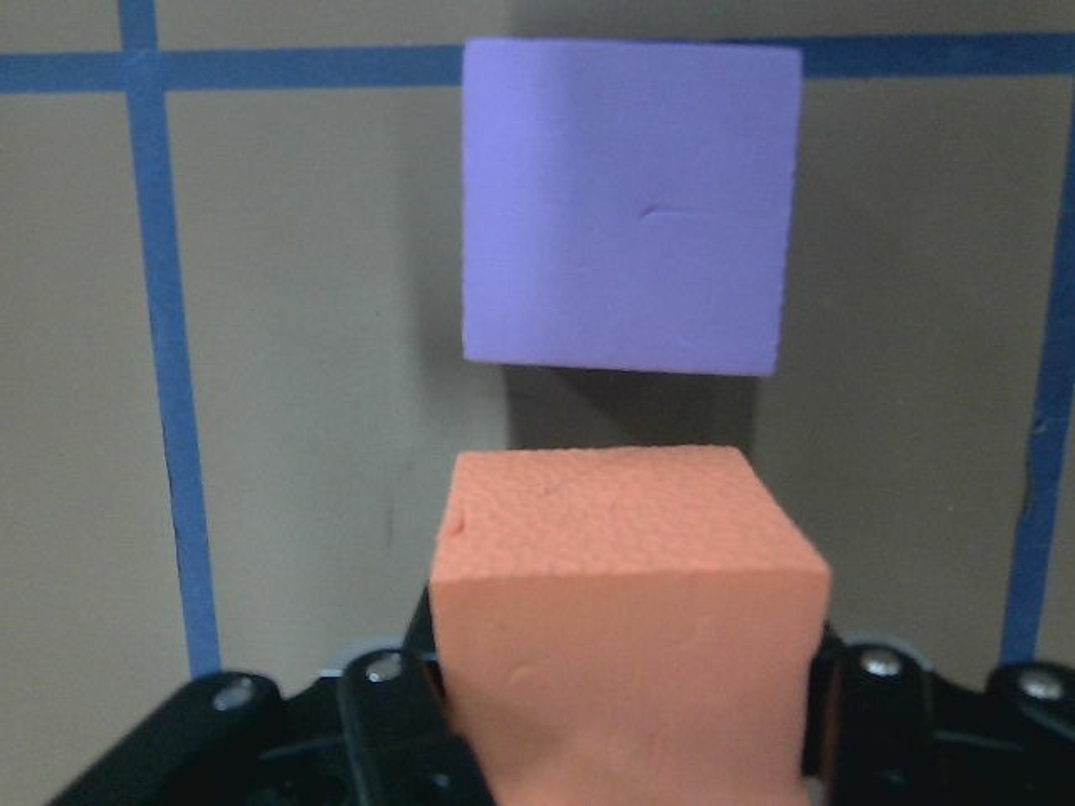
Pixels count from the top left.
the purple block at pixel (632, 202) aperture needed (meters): 0.061
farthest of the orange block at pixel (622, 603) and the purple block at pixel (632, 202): purple block
